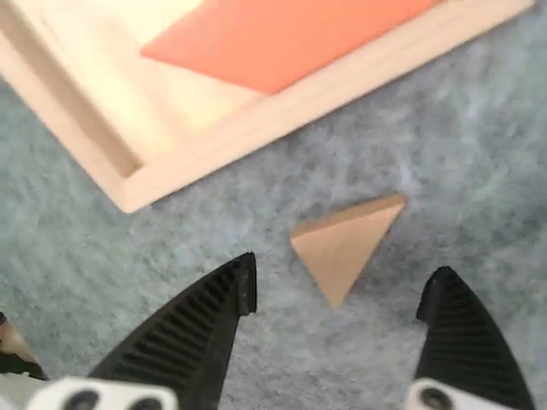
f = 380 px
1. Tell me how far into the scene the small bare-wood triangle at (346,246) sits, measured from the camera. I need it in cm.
12.0
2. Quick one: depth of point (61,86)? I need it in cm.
10.9
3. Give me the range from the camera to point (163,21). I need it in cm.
9.9
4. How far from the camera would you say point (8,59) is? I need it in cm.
10.3
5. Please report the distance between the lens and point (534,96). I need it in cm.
9.5
